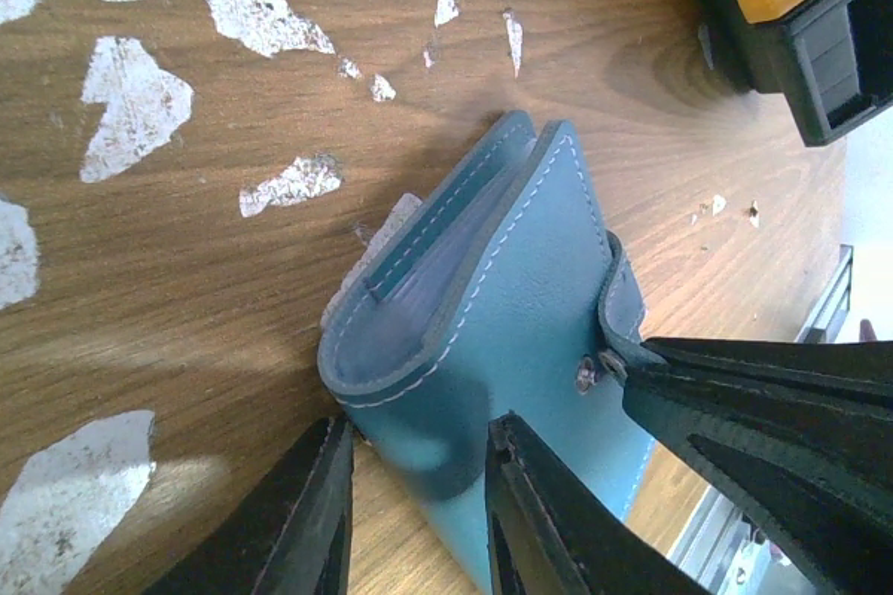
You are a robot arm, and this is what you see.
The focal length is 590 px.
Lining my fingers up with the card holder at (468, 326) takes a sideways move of 0.3 inches to the right.
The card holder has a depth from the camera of 3.5 inches.
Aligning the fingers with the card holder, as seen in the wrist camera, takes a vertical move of 0.9 inches up.
